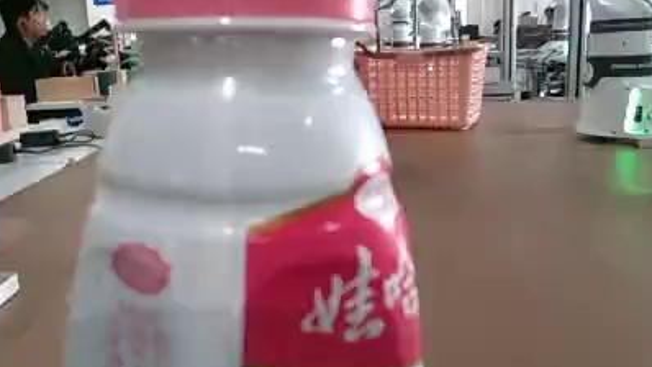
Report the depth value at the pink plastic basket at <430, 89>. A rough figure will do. 52 inches
